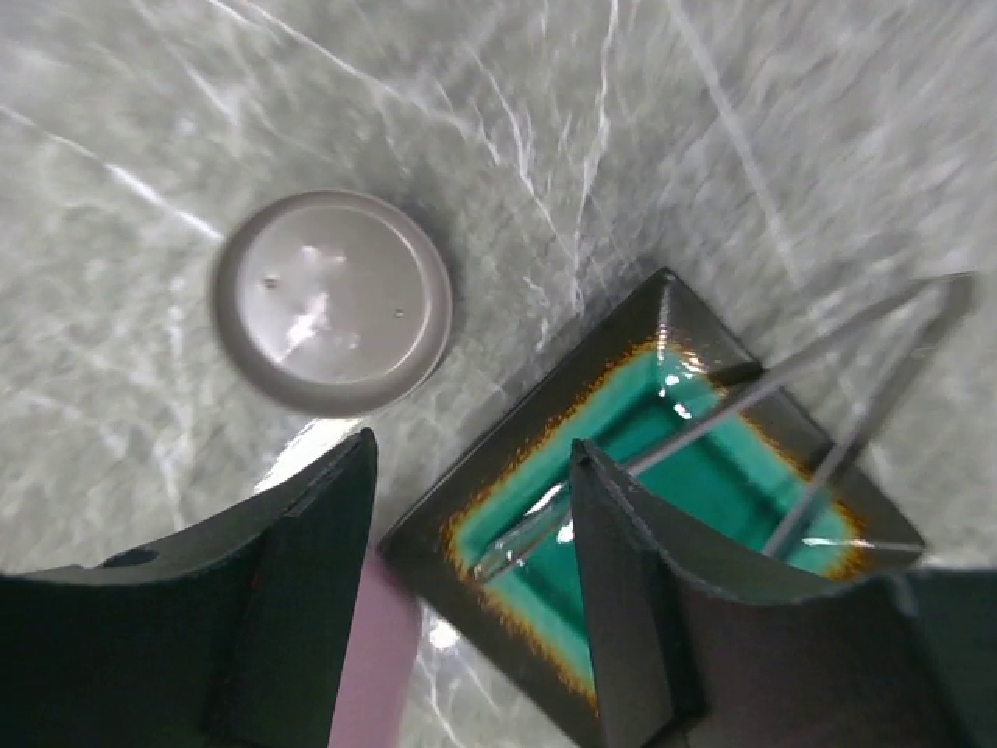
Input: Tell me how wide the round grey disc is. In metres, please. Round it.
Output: around 0.11 m
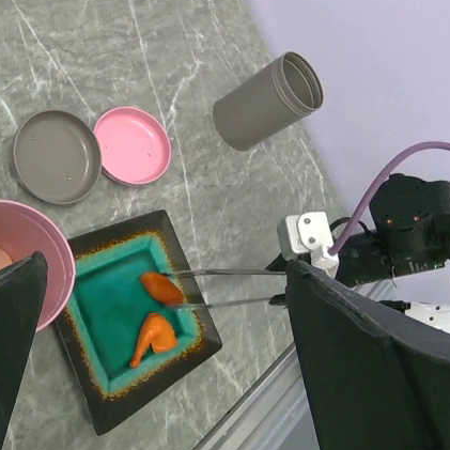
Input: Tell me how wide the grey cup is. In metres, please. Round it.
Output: around 0.10 m
